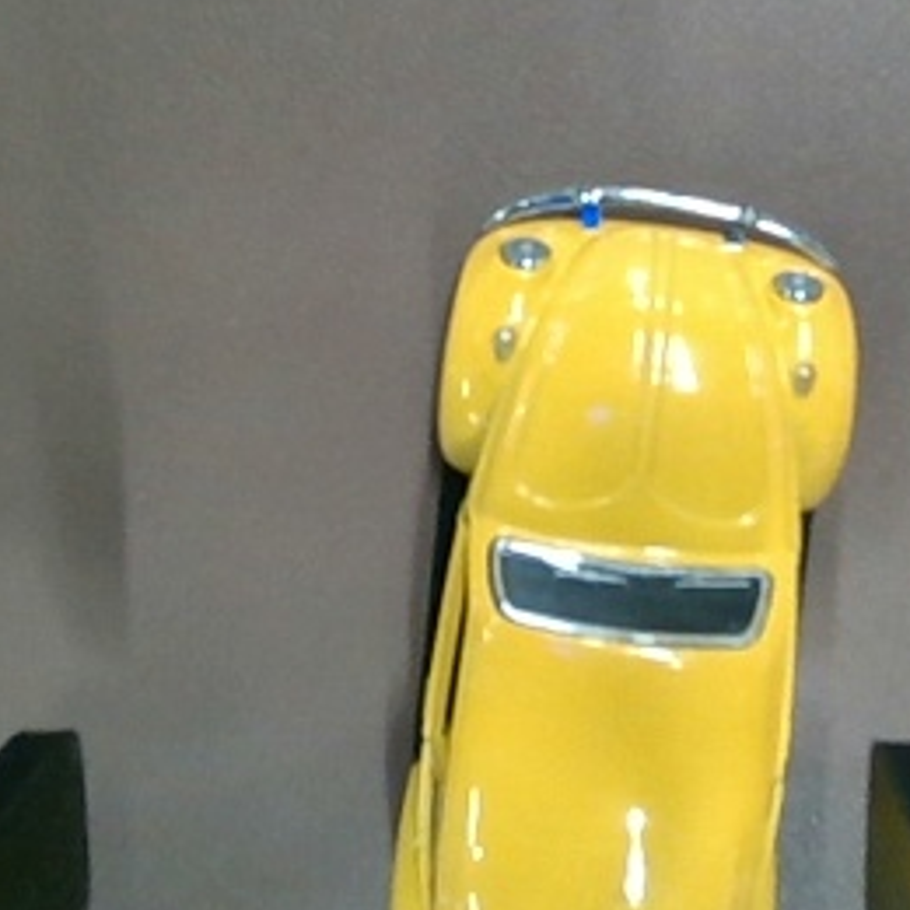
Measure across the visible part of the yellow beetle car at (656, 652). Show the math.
Actual span ~ 3.8 cm
Edges: (435, 621), (792, 671)
Span in pixels = sqrt((792 - 435)**2 + (671 - 621)**2) = 360 px
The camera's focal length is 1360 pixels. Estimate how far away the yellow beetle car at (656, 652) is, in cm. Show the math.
Depth = focal length * actual span / span in pixels = 1360 * 3.8 / 360 = 14.4 cm
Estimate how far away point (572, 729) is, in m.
0.140
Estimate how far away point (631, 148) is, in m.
0.165
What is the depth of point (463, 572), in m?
0.146
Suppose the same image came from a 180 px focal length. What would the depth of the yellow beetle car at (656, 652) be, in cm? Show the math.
Depth = focal length * actual span / span in pixels = 180 * 3.8 / 360 = 1.9 cm
